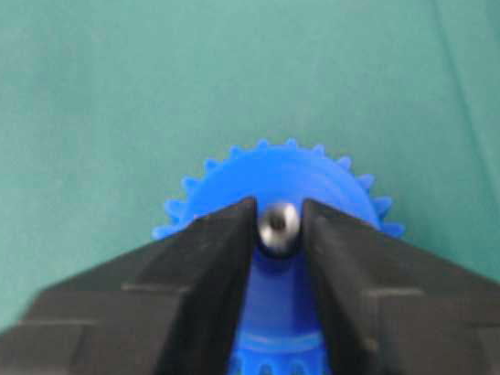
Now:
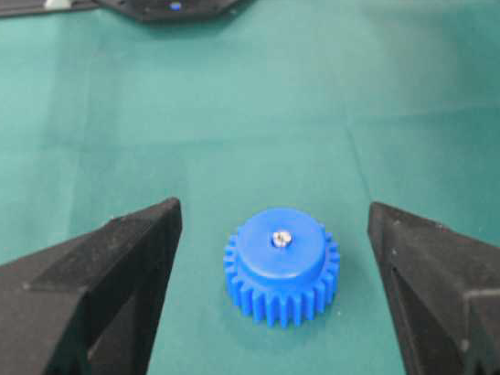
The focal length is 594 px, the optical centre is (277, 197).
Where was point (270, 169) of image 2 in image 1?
[258, 22]
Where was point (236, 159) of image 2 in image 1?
out of view
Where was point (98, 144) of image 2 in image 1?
out of view
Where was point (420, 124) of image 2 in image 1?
out of view
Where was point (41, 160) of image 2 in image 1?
out of view
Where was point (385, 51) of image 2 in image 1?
out of view
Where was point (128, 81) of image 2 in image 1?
out of view
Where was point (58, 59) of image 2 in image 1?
out of view
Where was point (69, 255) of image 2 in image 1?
on the gripper
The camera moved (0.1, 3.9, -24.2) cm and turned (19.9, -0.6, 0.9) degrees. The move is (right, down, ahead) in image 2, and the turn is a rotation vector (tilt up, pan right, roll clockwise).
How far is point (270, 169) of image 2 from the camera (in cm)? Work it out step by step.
Match in image 1: (258, 22)
Lens distortion: small
With the camera's turn undone = (258, 22) rotated by (-19.9, 0.6, -0.9) degrees = (264, 233)
Disparity in y = 233 - 169 = 64 px
Pixels from centre = 233 - 197 = 36 px
Depth = (focal length × move down - pixels from centre × move ahead) / disparity = (594 × 3.9 - 36 × (-24.2)) / 64 = (2316.6 - (-871.2)) / 64 = 3187.8 / 64 = 49.8 cm
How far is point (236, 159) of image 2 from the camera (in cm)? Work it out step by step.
Match in image 1: out of view, so can't triangulate
Depth ≈ 51.3 cm
